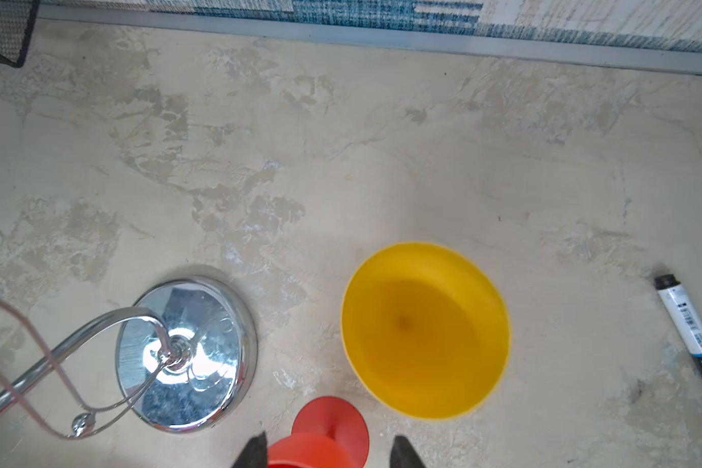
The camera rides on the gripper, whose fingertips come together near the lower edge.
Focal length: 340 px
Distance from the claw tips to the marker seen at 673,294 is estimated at 36 cm.
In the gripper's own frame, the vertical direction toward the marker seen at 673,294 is down.
